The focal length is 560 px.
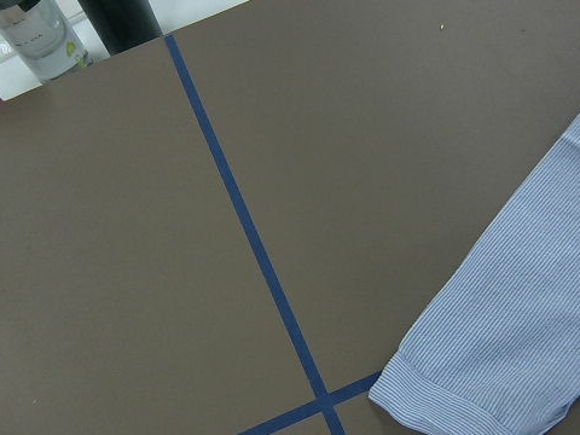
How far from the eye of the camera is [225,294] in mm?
473

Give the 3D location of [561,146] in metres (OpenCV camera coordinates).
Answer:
(0.236, -0.061, 0.495)

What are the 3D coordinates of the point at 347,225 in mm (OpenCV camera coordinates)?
(50, 7, 488)

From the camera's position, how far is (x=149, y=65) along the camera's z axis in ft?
1.89

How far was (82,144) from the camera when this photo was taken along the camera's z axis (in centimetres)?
54.6

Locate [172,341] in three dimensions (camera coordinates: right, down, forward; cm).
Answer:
(-9.8, 10.3, 46.1)

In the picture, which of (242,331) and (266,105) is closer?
(242,331)

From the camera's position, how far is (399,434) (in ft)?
1.37

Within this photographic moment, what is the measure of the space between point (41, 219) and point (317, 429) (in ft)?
1.02

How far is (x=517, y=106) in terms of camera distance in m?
0.52

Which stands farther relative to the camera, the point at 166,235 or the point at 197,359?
the point at 166,235

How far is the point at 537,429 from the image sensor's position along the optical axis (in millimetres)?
406

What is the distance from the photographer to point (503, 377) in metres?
0.42

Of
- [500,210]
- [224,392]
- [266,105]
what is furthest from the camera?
[266,105]

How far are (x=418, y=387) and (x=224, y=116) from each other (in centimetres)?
30.2

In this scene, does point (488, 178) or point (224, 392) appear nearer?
point (224, 392)

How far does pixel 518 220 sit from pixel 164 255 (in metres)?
0.30

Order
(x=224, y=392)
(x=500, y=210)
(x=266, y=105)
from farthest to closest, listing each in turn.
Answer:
(x=266, y=105) → (x=500, y=210) → (x=224, y=392)

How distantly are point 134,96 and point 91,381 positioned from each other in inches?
10.91

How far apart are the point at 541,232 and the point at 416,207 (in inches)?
4.09

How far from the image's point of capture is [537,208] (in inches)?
18.78

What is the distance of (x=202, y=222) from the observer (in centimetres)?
50.1

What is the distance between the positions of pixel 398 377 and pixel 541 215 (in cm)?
18.6
